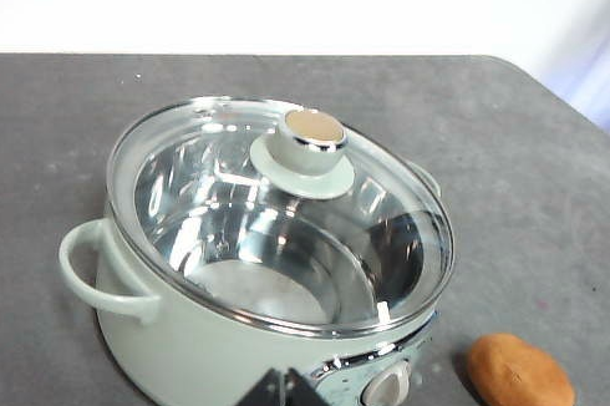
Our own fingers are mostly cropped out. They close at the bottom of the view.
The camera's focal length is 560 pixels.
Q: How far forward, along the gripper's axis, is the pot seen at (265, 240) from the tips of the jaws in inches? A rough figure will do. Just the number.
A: 14
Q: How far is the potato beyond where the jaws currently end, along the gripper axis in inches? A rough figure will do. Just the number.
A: 11
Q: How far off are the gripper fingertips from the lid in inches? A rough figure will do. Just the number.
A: 14
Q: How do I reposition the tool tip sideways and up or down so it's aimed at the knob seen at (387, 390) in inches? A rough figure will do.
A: right: 3, then down: 5
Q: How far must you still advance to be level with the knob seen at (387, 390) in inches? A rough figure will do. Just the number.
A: 8
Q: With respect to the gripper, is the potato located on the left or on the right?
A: right
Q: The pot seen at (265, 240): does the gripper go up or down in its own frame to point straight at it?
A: down
